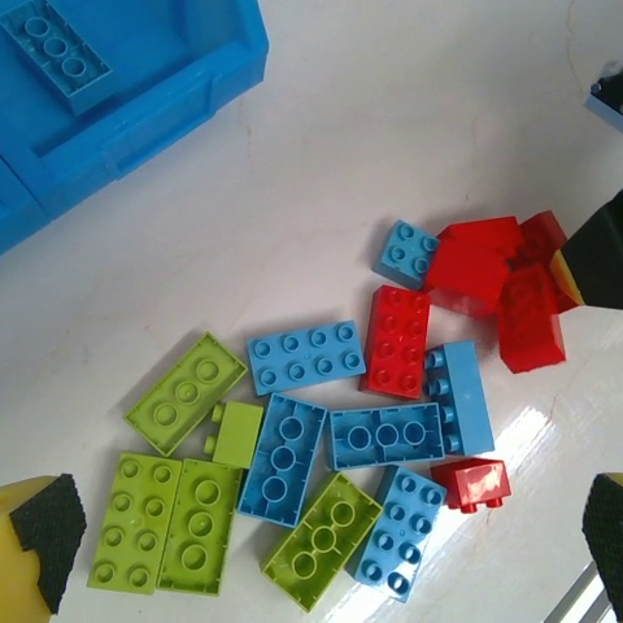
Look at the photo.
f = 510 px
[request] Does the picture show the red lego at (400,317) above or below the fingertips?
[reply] The red lego at (400,317) appears above the fingertips in the picture.
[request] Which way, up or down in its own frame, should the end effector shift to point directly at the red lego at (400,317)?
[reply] To aim directly at the red lego at (400,317), the end effector must shift, in its own frame, down.
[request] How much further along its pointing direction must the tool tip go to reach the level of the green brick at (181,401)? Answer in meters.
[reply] Still 0.156 meters.
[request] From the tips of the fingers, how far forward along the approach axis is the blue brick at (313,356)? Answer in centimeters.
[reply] Around 17.9 centimeters to go.
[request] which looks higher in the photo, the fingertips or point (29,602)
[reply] The fingertips are higher in the photo.
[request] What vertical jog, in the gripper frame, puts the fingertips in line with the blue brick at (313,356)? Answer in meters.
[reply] In the gripper frame, the vertical correction needed to align with the blue brick at (313,356) is 0.076 meters down.
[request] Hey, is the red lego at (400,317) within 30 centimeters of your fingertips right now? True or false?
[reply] True
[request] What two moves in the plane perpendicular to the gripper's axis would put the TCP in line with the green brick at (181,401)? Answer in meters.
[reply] Move the gripper 0.078 meters left and 0.091 meters down.
